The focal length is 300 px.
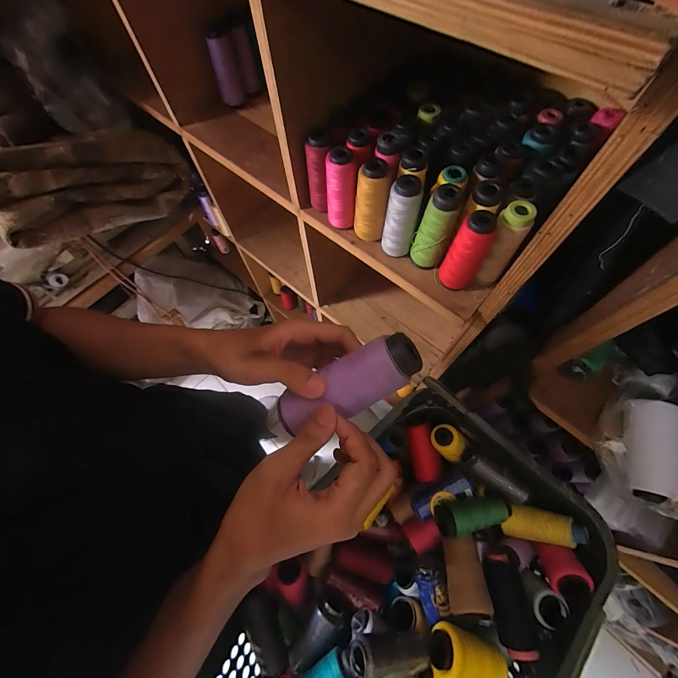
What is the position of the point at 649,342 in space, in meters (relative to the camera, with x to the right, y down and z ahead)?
(0.352, 0.004, 0.340)

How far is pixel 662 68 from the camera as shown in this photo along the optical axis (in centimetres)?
17.0

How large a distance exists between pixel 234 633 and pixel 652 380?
702 millimetres

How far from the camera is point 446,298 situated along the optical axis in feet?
1.391

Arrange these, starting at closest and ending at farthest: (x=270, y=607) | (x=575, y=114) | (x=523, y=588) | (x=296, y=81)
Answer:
(x=296, y=81) → (x=575, y=114) → (x=523, y=588) → (x=270, y=607)

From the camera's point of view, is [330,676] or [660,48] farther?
[330,676]

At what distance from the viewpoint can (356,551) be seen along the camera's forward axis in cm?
54.1

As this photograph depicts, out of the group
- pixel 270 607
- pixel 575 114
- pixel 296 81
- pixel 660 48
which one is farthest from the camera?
pixel 270 607

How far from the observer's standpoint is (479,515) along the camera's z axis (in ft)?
1.549

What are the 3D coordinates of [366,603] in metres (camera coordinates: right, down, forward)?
(0.047, 0.450, 0.511)

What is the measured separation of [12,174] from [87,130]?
16.2 centimetres

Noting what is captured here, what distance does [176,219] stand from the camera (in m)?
0.810

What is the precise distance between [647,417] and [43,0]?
44.64 inches

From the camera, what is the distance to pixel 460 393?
1.825 ft

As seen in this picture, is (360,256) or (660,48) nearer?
(660,48)

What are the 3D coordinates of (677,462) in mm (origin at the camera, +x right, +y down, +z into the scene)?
(361, 131, 320)

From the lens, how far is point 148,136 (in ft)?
2.216

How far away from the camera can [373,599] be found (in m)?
0.515

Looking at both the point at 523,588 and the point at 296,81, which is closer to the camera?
the point at 296,81

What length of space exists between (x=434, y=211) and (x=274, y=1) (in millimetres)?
238

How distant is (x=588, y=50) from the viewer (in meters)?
0.163

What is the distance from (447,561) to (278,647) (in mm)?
321

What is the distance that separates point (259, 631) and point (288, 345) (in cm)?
56.2
